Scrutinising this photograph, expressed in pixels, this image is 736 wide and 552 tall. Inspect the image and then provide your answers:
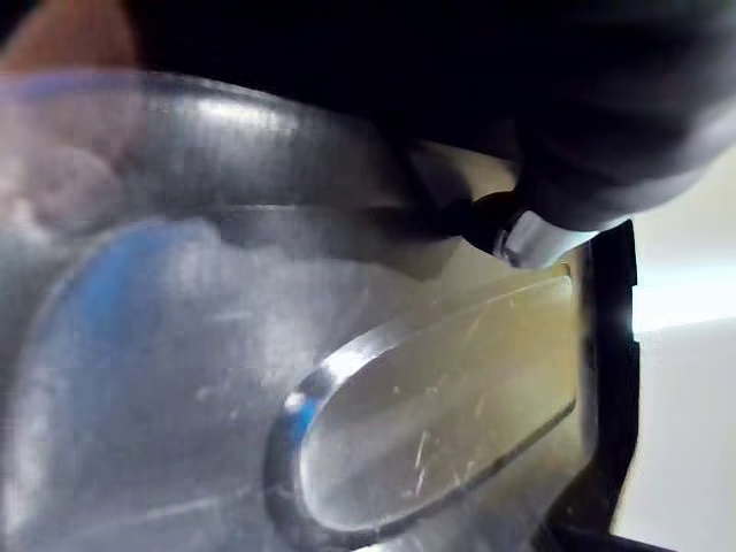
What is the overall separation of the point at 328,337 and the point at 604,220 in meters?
0.06

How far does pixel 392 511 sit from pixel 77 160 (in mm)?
99

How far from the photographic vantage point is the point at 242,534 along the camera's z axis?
0.224 feet

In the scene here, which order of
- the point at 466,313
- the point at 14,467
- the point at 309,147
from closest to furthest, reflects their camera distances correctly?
the point at 14,467 < the point at 309,147 < the point at 466,313

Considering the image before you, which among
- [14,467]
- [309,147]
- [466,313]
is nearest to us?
[14,467]

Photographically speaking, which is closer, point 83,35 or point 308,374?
point 83,35

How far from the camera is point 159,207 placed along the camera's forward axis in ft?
0.20

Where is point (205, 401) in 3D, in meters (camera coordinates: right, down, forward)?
(-0.030, 0.019, 0.063)

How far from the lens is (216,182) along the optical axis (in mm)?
64

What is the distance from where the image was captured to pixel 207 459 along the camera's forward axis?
6.4cm

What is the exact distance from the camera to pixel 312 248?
7.5cm

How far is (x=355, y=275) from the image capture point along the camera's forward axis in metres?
0.08

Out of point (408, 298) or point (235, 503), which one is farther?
point (408, 298)

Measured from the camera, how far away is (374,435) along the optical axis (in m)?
0.09

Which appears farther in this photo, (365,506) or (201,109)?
(365,506)

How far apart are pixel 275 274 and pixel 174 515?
0.148ft

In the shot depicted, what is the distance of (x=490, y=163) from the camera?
0.11m

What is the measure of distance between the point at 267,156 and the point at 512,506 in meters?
0.14

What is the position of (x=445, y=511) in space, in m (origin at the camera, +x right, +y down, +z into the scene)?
(0.021, 0.065, 0.107)

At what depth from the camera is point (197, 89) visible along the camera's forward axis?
60 millimetres

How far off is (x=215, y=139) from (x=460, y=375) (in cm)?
8.7

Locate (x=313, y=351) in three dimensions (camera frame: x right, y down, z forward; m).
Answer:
(-0.013, 0.012, 0.076)
